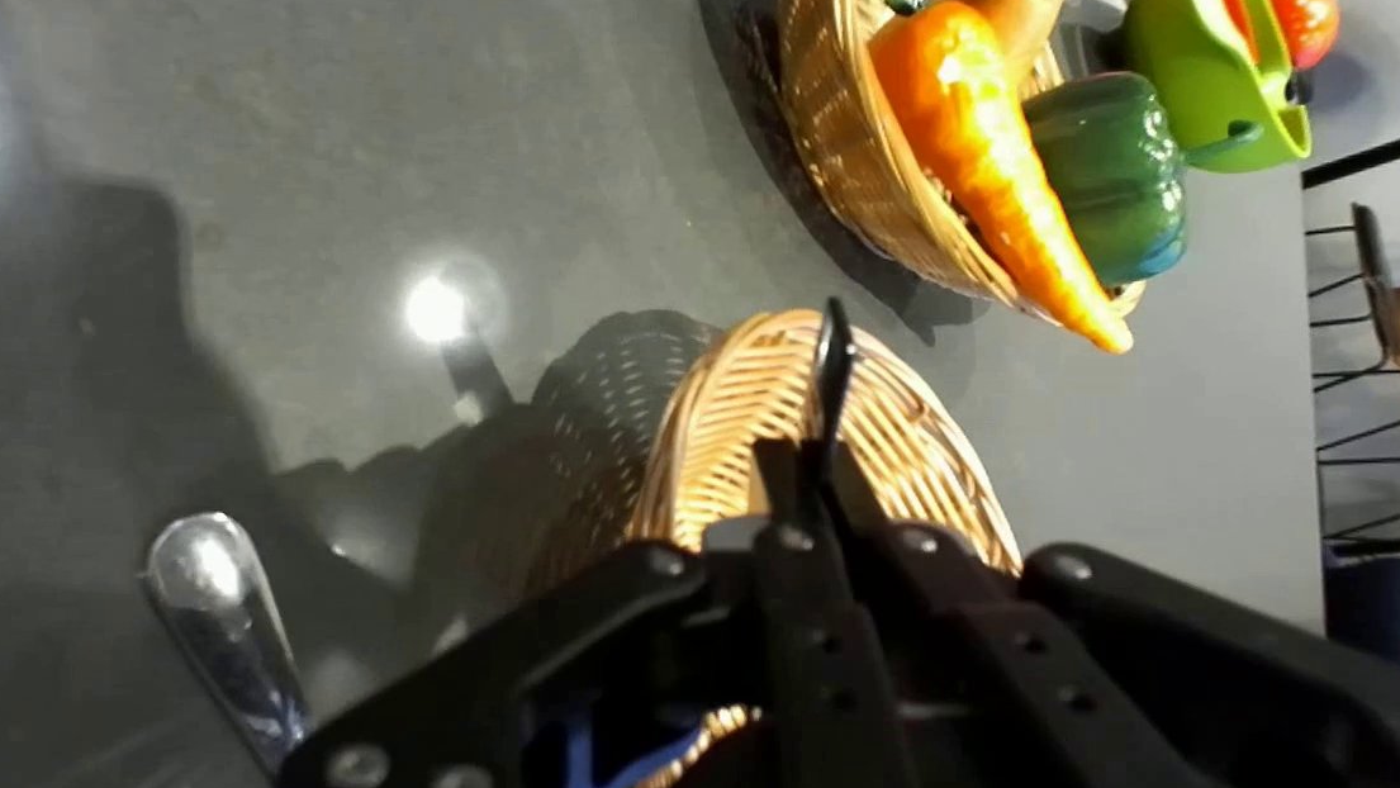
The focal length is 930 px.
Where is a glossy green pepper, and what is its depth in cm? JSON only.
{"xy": [1099, 123], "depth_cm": 34.8}
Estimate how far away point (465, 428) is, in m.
0.233
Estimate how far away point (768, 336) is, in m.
0.237
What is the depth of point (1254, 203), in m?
0.951
